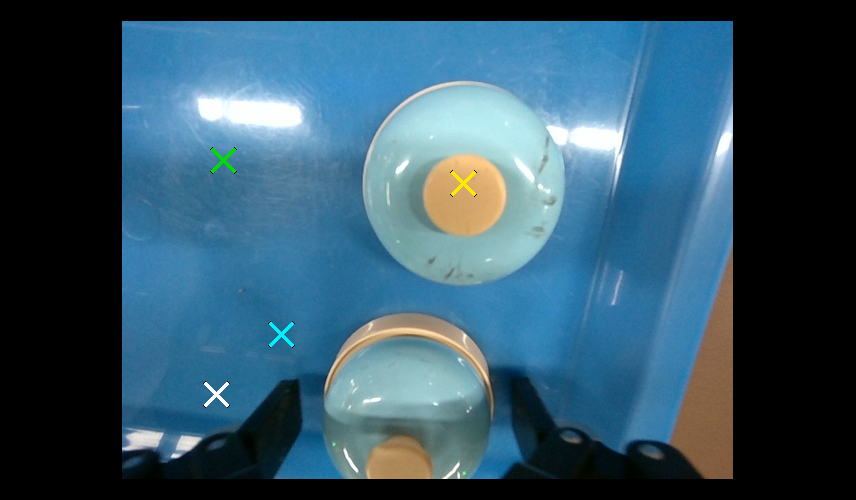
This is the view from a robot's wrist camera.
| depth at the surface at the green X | 13 centimeters |
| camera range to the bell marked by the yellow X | 9 centimeters |
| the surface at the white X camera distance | 16 centimeters |
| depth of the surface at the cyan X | 15 centimeters |
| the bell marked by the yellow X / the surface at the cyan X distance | 10 centimeters |
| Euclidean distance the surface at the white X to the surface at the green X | 10 centimeters |
